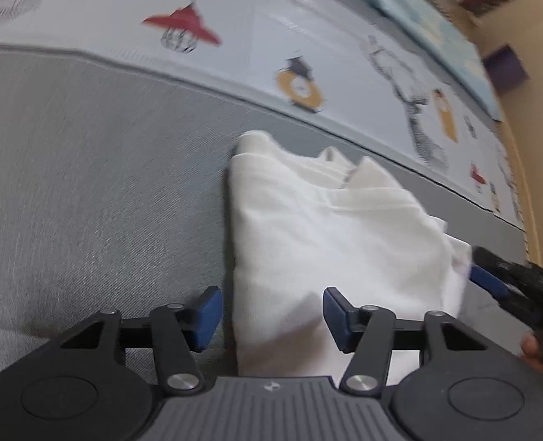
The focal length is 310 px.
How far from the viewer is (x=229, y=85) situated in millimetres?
243

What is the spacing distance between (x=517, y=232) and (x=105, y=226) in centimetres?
96.6

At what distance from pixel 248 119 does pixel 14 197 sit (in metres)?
0.19

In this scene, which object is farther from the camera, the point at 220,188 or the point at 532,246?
the point at 532,246

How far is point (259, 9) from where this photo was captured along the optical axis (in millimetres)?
298

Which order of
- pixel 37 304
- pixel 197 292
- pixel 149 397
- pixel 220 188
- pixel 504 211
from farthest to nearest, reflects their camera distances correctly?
pixel 504 211 → pixel 220 188 → pixel 197 292 → pixel 37 304 → pixel 149 397

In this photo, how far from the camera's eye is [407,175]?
1.189ft

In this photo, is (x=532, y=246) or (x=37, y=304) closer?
(x=37, y=304)

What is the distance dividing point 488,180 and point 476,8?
3.645ft

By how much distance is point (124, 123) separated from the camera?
185mm

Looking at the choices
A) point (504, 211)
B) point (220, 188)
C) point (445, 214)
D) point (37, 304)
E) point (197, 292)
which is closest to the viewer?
point (37, 304)

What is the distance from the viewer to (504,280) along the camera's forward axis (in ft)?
0.76

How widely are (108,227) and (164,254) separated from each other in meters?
0.04

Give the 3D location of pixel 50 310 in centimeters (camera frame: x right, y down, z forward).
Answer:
(-12.5, 5.1, 13.3)

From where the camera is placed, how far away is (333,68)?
339 millimetres

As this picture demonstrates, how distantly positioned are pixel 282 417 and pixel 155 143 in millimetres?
189

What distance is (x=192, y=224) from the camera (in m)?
0.20

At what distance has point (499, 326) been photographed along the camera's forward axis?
46.2 cm

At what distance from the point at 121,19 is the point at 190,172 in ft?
0.52

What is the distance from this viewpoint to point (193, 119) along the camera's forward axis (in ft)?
0.71

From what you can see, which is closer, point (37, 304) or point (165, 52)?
point (37, 304)

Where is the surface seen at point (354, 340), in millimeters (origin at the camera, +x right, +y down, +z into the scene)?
(29, 42, 98)

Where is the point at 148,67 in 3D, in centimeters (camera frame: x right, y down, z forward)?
(-9.7, -12.0, 20.4)
